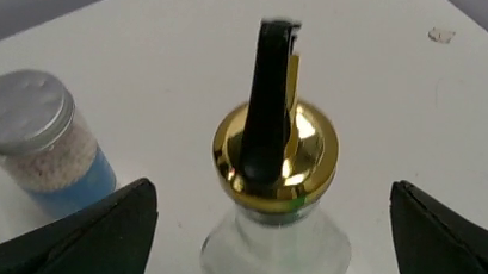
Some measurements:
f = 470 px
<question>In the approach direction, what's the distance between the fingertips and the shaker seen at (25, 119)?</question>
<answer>Approximately 9.9 cm.</answer>
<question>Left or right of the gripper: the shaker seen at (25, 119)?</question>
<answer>The shaker seen at (25, 119)? left.</answer>
